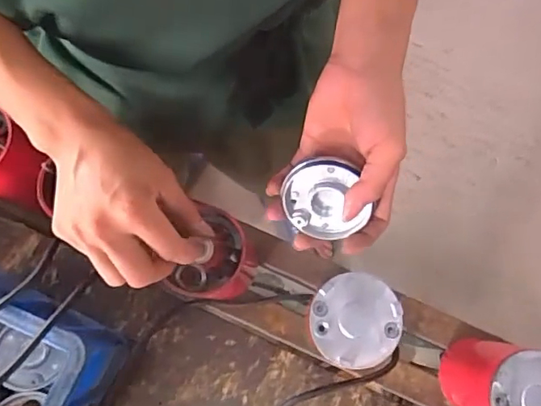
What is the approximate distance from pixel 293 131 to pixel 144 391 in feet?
1.101

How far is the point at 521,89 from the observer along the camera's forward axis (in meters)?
1.576

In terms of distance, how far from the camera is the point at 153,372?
1.899 feet

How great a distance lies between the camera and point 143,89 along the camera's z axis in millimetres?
501

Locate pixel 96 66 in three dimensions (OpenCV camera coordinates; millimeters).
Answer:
(-169, -133, 504)

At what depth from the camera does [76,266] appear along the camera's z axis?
0.610 metres

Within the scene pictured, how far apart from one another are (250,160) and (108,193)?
0.990ft

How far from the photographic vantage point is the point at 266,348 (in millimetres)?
586

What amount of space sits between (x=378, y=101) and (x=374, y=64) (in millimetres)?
29

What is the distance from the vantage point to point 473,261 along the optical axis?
1403mm

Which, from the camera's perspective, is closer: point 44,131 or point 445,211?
point 44,131

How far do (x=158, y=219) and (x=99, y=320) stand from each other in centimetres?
27.0

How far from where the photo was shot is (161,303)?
597mm

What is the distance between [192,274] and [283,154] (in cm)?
24.7

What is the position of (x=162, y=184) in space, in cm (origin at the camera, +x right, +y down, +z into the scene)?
(-8.4, -1.5, 40.7)

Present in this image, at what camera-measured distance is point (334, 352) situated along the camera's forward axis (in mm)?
415

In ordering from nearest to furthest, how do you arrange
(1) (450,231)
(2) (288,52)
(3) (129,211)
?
1. (3) (129,211)
2. (2) (288,52)
3. (1) (450,231)

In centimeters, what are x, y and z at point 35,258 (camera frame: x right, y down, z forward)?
(-27.0, 6.4, 61.6)

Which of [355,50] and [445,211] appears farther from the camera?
[445,211]

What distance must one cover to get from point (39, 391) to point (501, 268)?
1.195 metres

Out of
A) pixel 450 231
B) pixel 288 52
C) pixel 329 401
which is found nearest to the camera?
pixel 288 52

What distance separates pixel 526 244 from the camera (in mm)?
1383

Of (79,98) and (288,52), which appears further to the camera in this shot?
(288,52)
